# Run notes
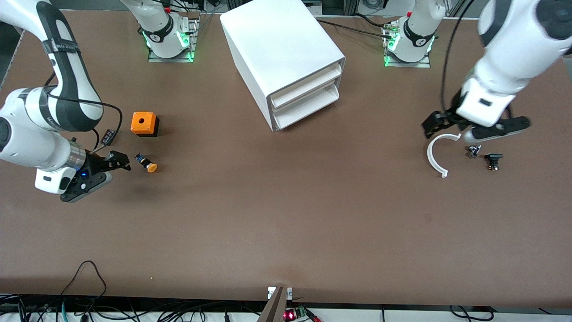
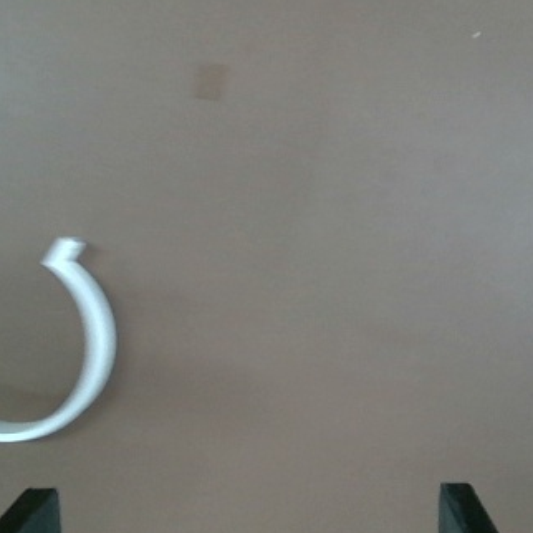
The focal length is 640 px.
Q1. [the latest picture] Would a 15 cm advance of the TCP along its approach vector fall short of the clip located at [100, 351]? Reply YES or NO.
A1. YES.

